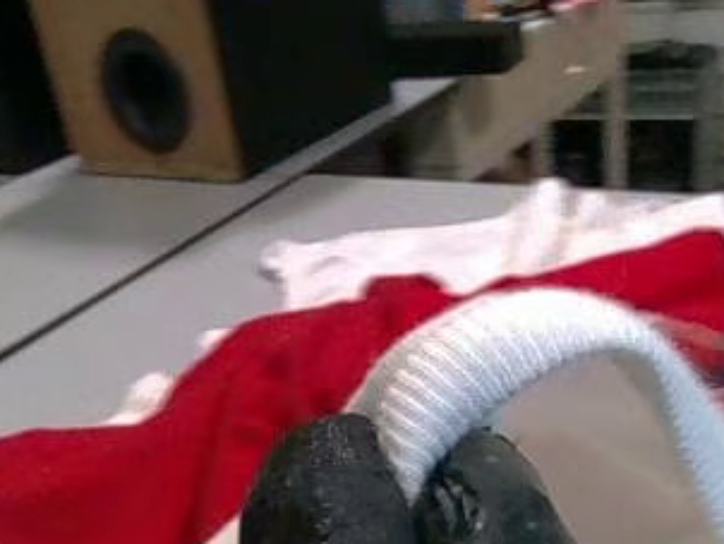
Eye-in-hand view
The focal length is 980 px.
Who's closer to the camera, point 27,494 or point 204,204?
point 27,494
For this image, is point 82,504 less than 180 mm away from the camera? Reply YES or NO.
NO
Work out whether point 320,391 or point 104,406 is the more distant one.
point 104,406
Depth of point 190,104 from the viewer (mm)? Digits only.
886
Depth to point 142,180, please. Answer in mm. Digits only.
932
